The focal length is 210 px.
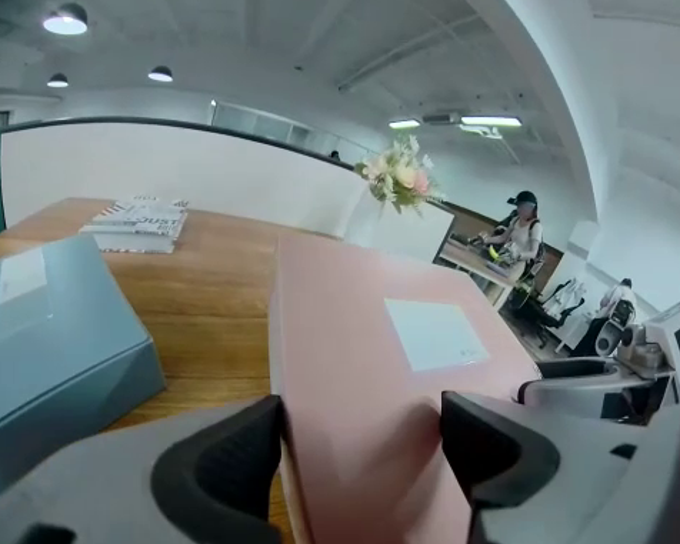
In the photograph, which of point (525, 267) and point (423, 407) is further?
point (525, 267)

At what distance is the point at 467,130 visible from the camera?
3441 millimetres

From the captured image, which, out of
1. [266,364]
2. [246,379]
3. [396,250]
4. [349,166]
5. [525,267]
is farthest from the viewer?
[525,267]

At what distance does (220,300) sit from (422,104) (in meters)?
5.805

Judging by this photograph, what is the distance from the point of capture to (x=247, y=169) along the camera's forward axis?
0.571 m

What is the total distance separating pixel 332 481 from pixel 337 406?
0.036m

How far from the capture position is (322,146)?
5.425 metres

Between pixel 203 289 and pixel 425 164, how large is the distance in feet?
1.468

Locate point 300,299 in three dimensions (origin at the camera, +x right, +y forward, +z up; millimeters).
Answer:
(-24, 128, -16)

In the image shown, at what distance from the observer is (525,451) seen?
40 millimetres

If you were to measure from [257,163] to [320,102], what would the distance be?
5.853 metres

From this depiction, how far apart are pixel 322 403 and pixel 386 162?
447 millimetres

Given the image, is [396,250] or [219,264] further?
[396,250]

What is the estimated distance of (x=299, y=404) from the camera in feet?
0.301

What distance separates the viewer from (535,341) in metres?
2.347

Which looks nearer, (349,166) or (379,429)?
(379,429)

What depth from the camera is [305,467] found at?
0.072 metres

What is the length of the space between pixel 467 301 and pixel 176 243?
479 millimetres

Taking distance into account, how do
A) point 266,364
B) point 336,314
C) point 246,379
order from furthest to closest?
point 266,364 > point 246,379 > point 336,314

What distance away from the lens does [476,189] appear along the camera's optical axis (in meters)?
4.222

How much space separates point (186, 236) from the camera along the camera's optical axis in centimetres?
40.3

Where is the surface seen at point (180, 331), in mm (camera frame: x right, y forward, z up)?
(-174, 203, -62)

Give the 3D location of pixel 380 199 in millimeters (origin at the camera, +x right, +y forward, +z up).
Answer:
(89, 470, 165)
